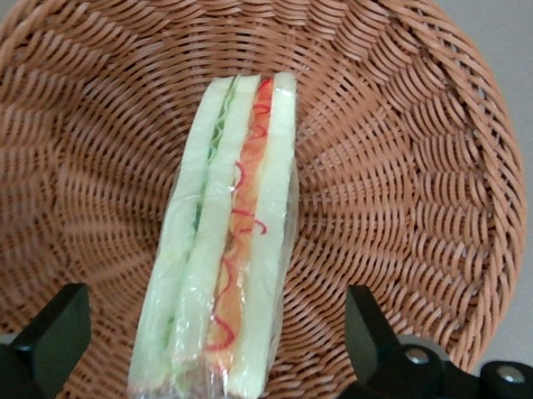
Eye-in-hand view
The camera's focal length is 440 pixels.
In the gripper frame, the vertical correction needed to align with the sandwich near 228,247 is 14 mm up.
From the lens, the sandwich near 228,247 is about 170 mm away.
